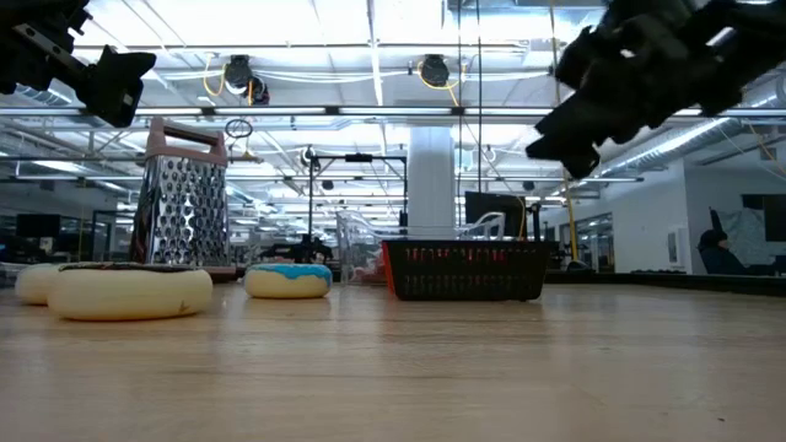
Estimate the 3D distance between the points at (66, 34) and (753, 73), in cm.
65.0
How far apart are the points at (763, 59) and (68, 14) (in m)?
0.64
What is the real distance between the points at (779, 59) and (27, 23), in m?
0.66
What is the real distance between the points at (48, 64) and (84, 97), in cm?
3.6
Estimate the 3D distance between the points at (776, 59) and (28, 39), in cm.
64.8
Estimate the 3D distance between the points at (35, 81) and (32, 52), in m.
0.02
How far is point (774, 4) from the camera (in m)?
0.37
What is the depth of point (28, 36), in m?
0.32
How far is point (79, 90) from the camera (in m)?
0.36
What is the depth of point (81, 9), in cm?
37.5
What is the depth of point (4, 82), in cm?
35.0
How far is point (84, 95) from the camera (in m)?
0.36
